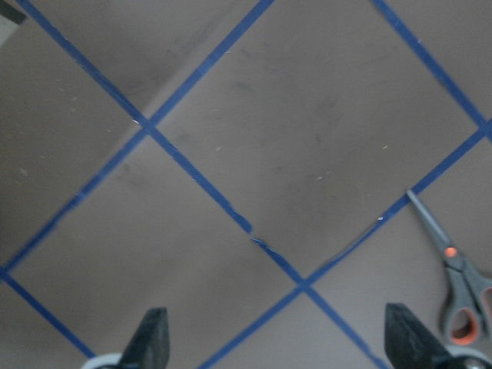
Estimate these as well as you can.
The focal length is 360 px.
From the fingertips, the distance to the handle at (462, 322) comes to 13.0 in.
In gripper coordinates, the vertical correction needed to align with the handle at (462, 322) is 4.5 in down.
